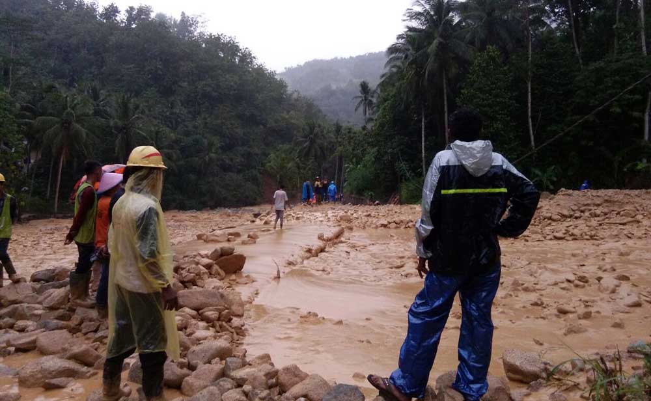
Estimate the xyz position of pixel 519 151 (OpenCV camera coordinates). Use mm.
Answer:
(10057, -2552, 23375)

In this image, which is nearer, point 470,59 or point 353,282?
point 353,282

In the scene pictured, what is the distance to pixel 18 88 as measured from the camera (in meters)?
30.9

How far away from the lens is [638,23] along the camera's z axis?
71.0 ft

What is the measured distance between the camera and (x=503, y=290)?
19.5 feet

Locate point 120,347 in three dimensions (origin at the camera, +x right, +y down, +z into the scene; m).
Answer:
(-1.25, 0.89, 2.74)

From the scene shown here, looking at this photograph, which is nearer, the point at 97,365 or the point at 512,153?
the point at 97,365

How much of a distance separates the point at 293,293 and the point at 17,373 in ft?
11.3

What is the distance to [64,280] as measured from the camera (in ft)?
18.7

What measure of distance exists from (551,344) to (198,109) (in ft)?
153

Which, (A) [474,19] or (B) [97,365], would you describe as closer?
(B) [97,365]

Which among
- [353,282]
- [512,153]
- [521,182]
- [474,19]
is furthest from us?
[474,19]

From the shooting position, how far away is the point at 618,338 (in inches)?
159

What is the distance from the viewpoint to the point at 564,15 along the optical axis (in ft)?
92.8

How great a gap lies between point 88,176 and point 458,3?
1156 inches

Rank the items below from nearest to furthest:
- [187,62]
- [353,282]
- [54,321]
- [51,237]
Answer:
[54,321] → [353,282] → [51,237] → [187,62]

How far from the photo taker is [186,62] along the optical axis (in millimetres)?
48469

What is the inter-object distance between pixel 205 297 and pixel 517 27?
29061mm

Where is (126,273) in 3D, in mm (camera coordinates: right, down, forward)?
(-1156, 426, 2617)

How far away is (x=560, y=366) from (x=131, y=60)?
5246 cm

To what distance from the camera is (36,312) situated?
444 cm

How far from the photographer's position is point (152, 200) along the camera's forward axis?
8.74 feet

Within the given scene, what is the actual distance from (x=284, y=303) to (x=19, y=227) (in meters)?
21.6
